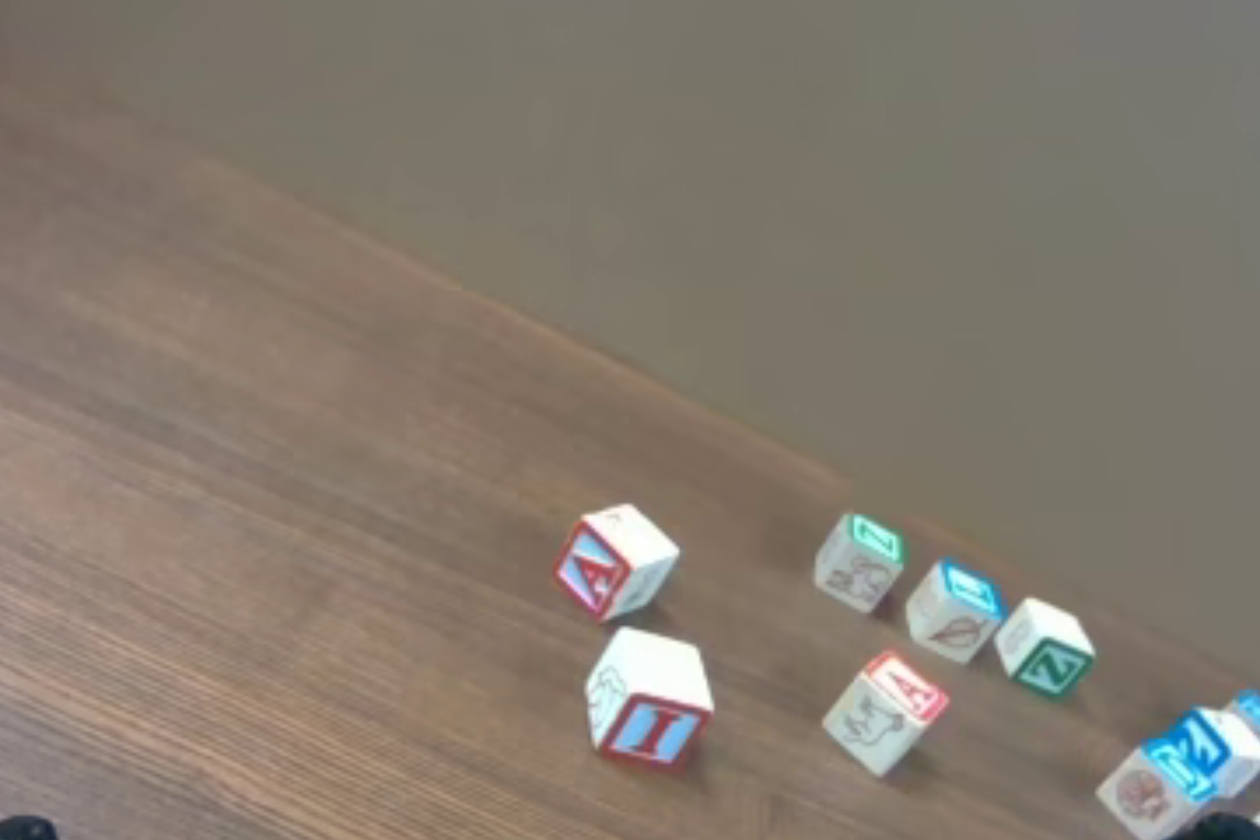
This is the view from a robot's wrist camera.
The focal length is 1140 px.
If a plate must go to the right of both the red-numbered cube at pixel (617, 558) and the green-faced cube at pixel (1044, 649) in the image, which one must it go beside, the red-numbered cube at pixel (617, 558) or the green-faced cube at pixel (1044, 649)?
(A) the red-numbered cube
(B) the green-faced cube
B
Panning a tight window horizontally from the red-numbered cube at pixel (617, 558) toward the green-faced cube at pixel (1044, 649): is that a pan to the right or left?
(A) left
(B) right
B
